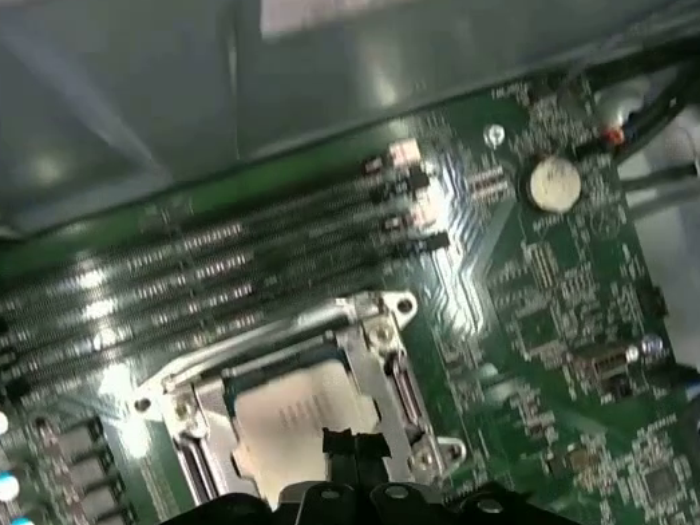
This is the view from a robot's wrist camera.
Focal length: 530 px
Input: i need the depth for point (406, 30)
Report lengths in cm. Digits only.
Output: 10.0
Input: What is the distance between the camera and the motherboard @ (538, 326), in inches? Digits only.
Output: 8.0
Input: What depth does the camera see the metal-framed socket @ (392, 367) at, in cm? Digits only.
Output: 18.5
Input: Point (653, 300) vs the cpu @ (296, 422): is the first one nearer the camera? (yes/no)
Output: No
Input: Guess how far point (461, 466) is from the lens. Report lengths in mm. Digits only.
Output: 197
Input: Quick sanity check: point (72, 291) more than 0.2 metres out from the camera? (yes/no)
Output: No
